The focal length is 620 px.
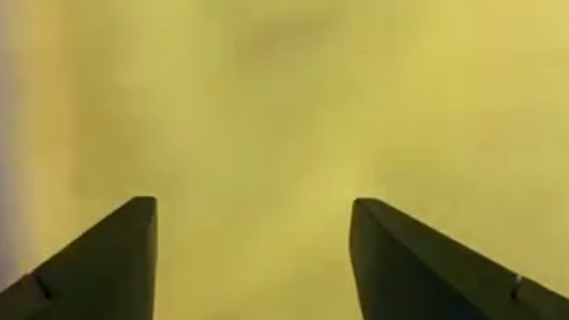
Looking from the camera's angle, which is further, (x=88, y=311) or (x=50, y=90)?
(x=50, y=90)

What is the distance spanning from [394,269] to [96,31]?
9.0cm

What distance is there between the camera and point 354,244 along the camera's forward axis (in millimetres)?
108

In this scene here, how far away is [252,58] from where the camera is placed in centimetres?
14.8

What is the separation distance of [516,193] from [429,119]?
0.032 m

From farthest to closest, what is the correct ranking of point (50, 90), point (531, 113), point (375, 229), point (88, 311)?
point (531, 113), point (50, 90), point (375, 229), point (88, 311)

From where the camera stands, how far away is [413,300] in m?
0.085

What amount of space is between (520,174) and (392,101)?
4.0 centimetres

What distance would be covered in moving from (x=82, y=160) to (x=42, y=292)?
0.083m

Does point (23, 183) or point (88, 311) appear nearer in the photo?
point (88, 311)

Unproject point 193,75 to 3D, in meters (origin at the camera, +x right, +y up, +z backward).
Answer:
(-0.022, 0.020, -0.146)

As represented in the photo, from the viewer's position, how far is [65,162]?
0.475 ft

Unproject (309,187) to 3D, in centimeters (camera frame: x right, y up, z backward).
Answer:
(0.6, -0.7, -15.8)

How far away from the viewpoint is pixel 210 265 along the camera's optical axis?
15.7 cm

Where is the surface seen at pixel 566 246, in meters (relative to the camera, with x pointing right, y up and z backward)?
(0.074, -0.023, -0.176)

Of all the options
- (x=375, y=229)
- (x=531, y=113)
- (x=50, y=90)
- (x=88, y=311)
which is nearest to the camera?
(x=88, y=311)

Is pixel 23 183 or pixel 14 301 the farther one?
pixel 23 183

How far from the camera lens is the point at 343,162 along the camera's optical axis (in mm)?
159

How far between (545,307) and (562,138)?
10.8cm

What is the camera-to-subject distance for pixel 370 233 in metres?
0.099

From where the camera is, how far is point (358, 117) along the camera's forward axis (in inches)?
6.18

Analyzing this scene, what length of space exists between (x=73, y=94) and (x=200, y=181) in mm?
38

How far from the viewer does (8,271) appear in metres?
0.148
